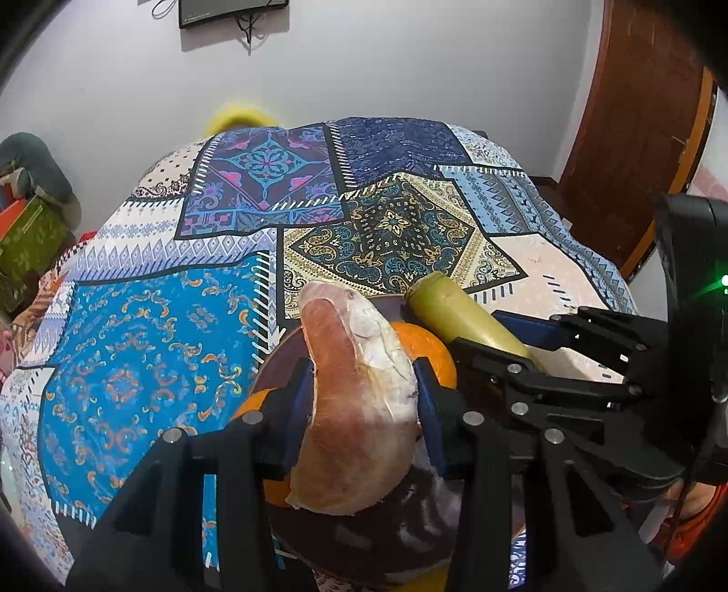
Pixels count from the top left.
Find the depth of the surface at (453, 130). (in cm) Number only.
41.2

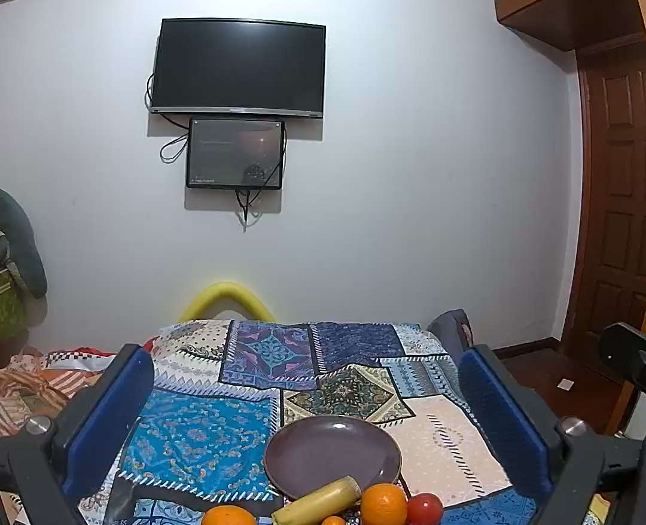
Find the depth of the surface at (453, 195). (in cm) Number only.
174.5

